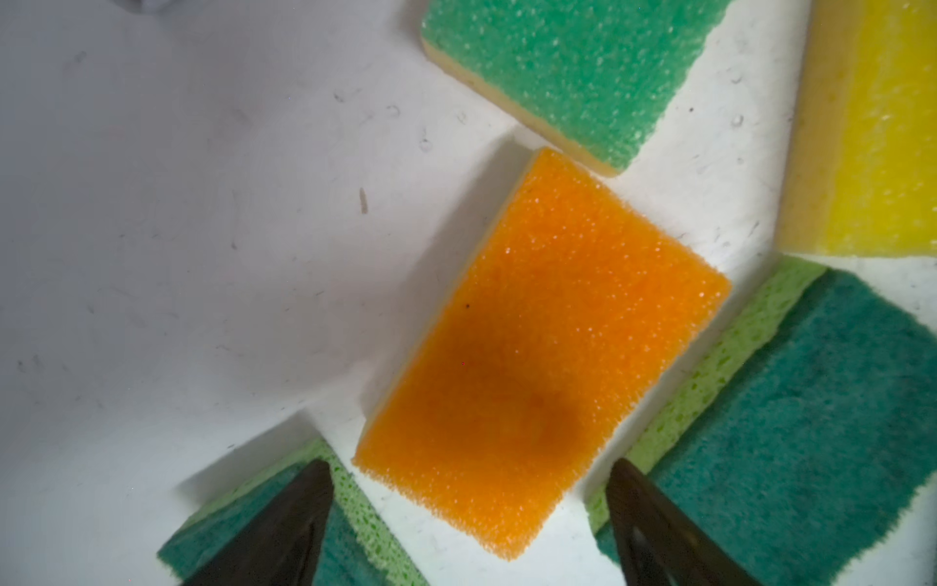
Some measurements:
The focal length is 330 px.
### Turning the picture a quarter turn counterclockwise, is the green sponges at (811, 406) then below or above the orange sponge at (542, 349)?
above

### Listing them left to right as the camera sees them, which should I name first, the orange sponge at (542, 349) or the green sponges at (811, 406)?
the orange sponge

